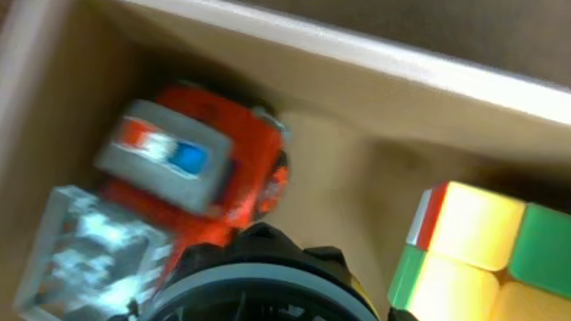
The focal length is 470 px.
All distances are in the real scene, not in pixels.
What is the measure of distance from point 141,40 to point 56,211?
3.09 inches

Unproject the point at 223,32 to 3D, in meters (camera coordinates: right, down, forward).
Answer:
(-0.020, -0.041, 0.149)

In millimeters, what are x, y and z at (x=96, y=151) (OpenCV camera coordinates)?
(-80, -4, 191)

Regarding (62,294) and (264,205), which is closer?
(62,294)

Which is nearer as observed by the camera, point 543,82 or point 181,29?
point 181,29

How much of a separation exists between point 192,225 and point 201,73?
7.8 cm

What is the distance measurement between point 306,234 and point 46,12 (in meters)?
0.143

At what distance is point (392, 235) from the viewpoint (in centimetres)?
22.0

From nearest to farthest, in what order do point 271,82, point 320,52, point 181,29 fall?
point 320,52, point 181,29, point 271,82

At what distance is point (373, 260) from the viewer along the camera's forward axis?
0.219m

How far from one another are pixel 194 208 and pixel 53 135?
0.059 metres

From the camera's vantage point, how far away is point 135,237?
15.0cm

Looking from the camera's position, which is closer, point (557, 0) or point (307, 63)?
point (307, 63)

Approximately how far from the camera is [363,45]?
0.137m

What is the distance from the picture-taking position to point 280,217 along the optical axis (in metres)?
0.224

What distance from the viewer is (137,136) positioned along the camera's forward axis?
163 millimetres

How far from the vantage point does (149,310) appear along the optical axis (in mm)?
75

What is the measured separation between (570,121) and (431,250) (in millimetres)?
62

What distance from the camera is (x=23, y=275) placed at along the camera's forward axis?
168 mm

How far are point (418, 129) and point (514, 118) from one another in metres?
0.049

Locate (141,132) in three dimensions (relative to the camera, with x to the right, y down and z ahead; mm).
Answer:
(-52, -10, 164)

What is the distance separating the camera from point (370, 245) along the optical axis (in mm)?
220

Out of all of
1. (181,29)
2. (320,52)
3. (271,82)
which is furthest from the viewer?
(271,82)
